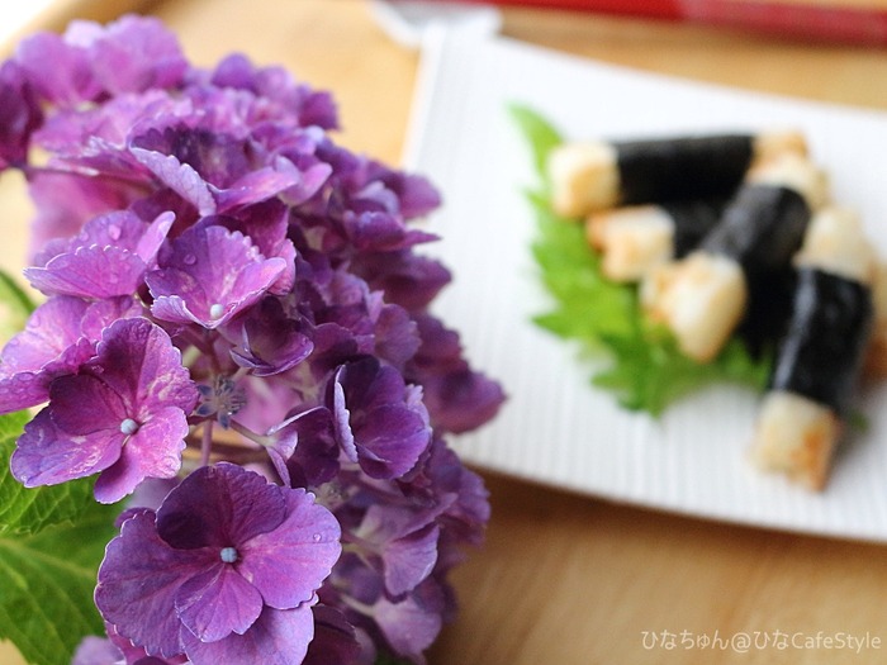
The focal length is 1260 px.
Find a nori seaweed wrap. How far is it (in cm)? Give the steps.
Location: (824, 338)
Edges: (812, 399), (838, 275)
Apparent size = √((838 − 812)² + (399 − 275)²) = 127 px
Actual size ≈ 2.9 cm
Distance from the camera = focal length × actual size / apparent size = 1260 × 2.9 / 127 = 28.8 cm
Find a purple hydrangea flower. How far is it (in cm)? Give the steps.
Location: (219, 570)
Edges: (98, 601), (336, 542)
Apparent size = √((336 − 98)² + (601 − 542)²) = 245 px
Actual size ≈ 3.2 cm
Distance from the camera = focal length × actual size / apparent size = 1260 × 3.2 / 245 = 16.5 cm
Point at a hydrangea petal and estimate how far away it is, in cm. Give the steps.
Location: (146, 584)
Edges: (143, 511), (148, 652)
Apparent size = √((148 − 143)² + (652 − 511)²) = 141 px
Actual size ≈ 1.9 cm
Distance from the camera = focal length × actual size / apparent size = 1260 × 1.9 / 141 = 17.0 cm
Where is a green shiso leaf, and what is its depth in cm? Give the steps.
Location: (612, 307)
Edges: (508, 109), (681, 395)
Apparent size = √((681 − 508)² + (395 − 109)²) = 334 px
Actual size ≈ 7.9 cm
Distance from the camera = focal length × actual size / apparent size = 1260 × 7.9 / 334 = 29.8 cm
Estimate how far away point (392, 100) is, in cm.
35.5
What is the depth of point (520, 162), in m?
0.338
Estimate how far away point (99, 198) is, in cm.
20.9
